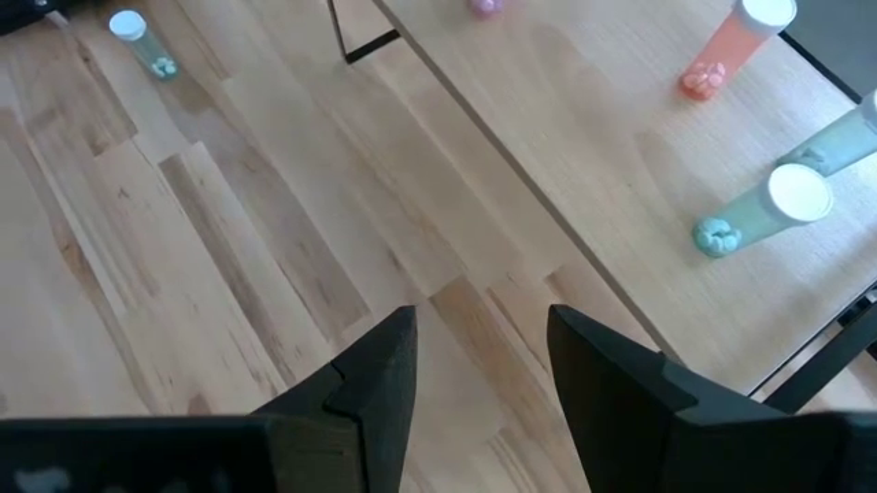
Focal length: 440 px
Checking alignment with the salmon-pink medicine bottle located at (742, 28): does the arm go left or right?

right

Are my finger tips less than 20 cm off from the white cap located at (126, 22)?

no

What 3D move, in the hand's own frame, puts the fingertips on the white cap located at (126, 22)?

left: 28.8 cm, then up: 10.3 cm, then forward: 32.5 cm

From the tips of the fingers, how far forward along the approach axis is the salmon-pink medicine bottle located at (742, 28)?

around 14.2 cm

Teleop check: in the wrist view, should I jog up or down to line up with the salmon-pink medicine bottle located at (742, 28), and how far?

up: 8.0 cm

